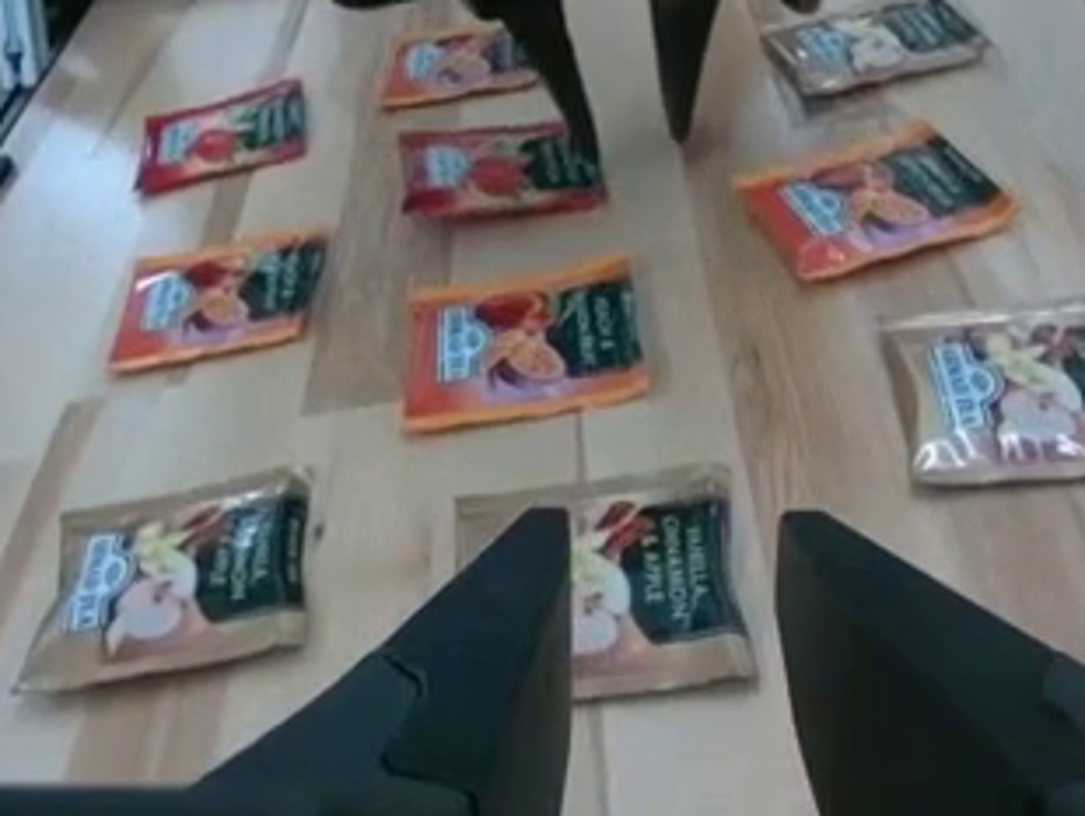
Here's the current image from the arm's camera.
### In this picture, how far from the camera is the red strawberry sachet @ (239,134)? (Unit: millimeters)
Roughly 506 millimeters from the viewpoint.

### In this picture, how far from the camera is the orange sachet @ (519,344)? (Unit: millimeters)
Roughly 360 millimeters from the viewpoint.

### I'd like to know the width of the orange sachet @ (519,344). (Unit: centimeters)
Best guess: 7.3 centimeters.

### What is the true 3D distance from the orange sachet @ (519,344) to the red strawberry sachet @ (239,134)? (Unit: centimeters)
Roughly 21.8 centimeters.

